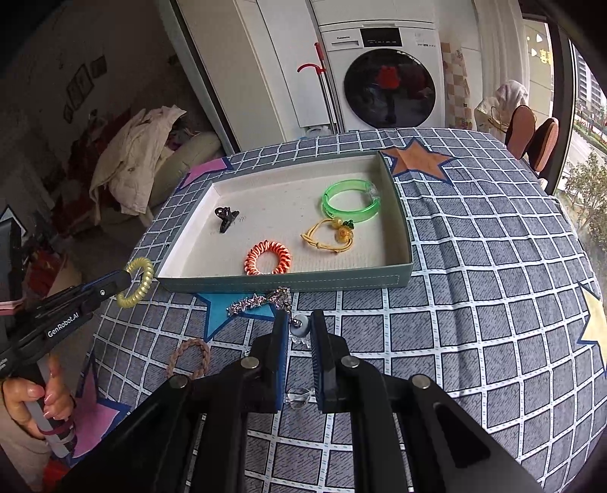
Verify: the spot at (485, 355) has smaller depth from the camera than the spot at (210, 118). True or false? True.
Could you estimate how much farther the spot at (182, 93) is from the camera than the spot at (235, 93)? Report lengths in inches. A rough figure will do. 7in.
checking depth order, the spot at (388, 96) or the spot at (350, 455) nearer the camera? The spot at (350, 455).
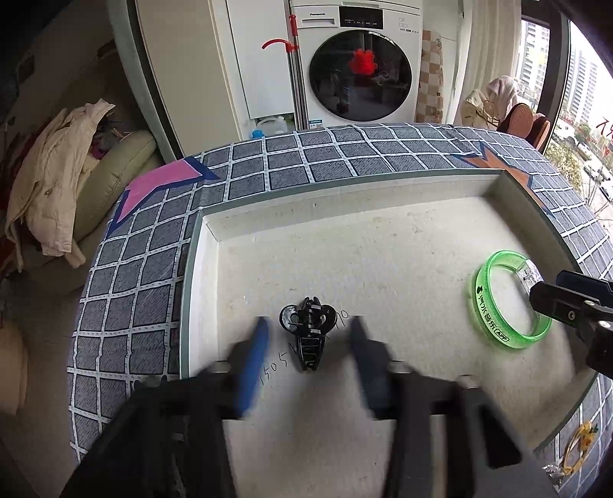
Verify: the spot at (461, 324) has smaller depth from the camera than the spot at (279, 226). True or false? True.
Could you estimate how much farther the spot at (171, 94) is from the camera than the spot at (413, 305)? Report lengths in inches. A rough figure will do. 17in.
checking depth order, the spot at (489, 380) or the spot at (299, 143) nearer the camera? The spot at (489, 380).
